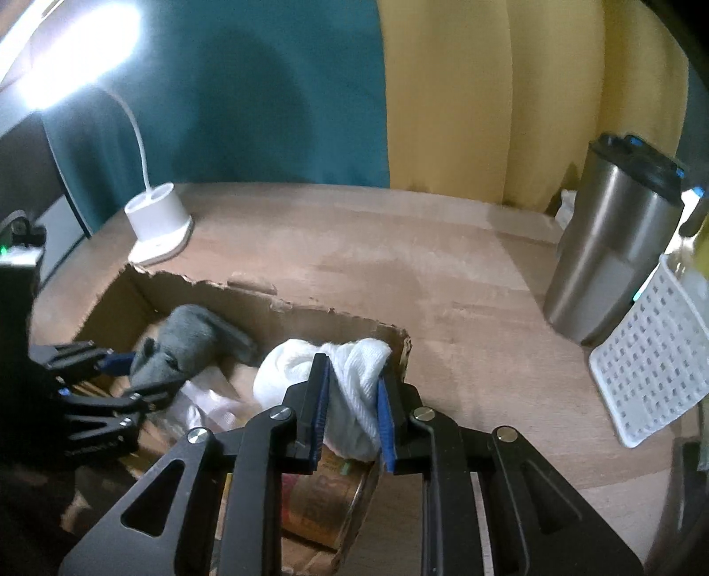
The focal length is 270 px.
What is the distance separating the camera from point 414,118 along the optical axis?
273 millimetres

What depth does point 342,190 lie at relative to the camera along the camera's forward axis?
38.1cm

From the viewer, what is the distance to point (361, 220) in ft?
1.056

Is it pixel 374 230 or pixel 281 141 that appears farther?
pixel 281 141

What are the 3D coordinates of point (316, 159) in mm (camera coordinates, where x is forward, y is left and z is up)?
(366, 53, 192)

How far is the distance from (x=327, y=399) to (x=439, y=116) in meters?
0.312

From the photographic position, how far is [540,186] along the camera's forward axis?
0.957 ft

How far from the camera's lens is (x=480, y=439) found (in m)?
0.067

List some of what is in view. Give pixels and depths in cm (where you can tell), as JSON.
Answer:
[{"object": "white perforated basket", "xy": [655, 367]}, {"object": "steel tumbler", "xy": [611, 247]}, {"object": "wooden table", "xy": [399, 247], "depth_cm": 28.1}, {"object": "bundled white sock", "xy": [349, 380], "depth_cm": 10.5}, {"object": "grey sock", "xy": [186, 341], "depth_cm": 16.7}]

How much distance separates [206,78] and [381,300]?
414 millimetres

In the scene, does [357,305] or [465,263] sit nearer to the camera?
[357,305]

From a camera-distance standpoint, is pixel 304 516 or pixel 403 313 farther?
pixel 403 313

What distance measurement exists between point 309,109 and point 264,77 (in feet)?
0.275

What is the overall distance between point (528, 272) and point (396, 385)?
226mm

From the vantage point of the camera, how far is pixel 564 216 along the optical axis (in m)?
0.273

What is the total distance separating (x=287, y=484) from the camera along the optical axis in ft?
0.442

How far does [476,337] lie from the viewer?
0.197 meters

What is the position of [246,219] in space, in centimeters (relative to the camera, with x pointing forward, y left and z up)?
(34.8, 14.6, 9.8)
